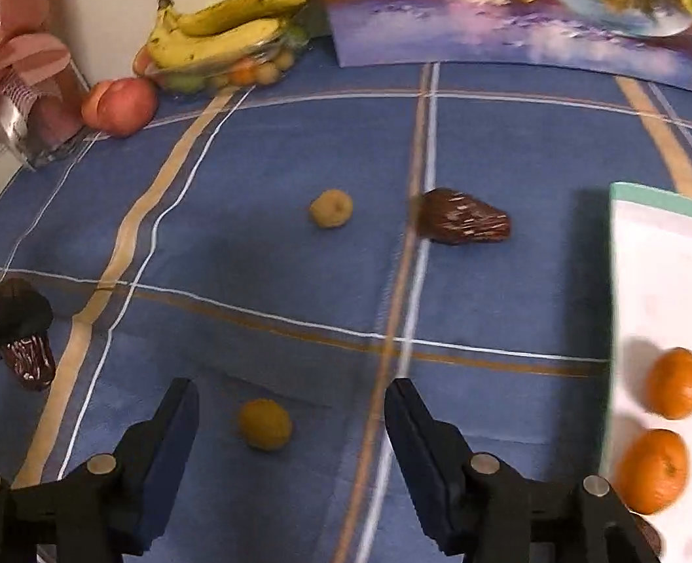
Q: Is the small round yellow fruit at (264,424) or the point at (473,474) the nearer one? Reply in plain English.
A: It's the point at (473,474).
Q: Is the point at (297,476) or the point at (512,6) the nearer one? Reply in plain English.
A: It's the point at (297,476).
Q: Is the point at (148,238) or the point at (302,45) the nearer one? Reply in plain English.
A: It's the point at (148,238).
